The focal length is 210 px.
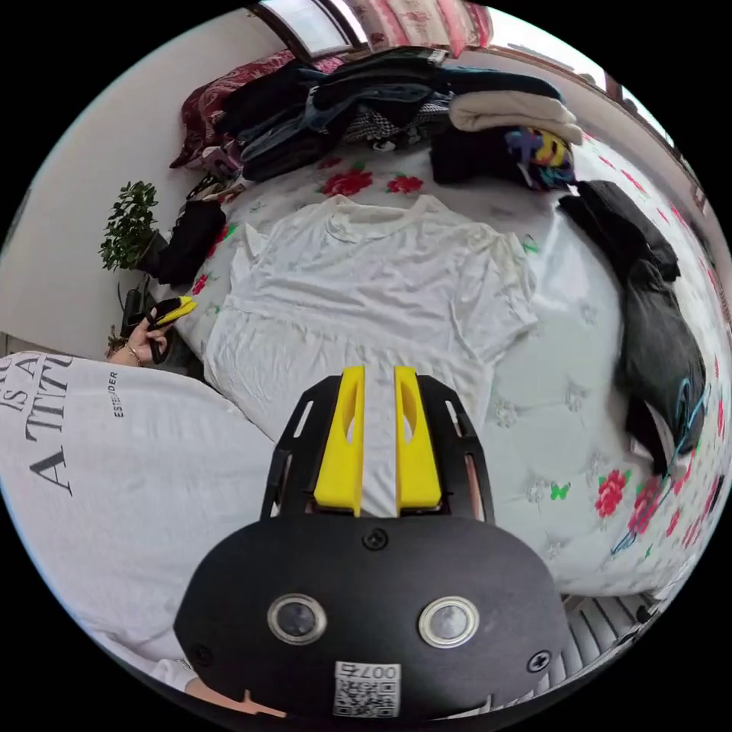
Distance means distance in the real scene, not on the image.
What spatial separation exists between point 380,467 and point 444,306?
0.816 feet

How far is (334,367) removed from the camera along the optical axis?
12.96 inches

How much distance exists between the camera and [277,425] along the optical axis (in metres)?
0.340

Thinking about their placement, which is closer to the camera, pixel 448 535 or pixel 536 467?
pixel 448 535

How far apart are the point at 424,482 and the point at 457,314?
0.926ft

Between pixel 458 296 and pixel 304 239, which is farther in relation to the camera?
pixel 304 239

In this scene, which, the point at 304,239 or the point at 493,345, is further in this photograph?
the point at 304,239

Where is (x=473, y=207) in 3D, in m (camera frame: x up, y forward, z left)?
(0.329, 0.317, -0.220)

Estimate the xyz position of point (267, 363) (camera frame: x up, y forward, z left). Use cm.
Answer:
(1.7, 36.9, 17.5)

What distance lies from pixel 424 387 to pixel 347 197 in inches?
21.12

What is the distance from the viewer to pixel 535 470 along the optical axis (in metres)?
0.217

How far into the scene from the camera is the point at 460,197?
330 millimetres

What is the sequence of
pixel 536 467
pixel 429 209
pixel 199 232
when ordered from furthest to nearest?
pixel 199 232
pixel 429 209
pixel 536 467

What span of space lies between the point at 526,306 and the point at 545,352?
0.074 metres

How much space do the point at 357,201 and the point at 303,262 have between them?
0.200 meters

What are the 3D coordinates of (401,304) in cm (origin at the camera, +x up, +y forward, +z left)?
(10.4, 31.5, -5.9)

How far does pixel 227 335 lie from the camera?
41.8 cm

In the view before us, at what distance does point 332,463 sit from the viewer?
0.226 ft

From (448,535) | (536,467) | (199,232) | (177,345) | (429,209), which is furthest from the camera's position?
(177,345)

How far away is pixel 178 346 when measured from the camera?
104.7 cm

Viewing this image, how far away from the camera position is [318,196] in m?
0.452

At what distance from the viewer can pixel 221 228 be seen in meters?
0.574

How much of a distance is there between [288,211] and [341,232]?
241 millimetres
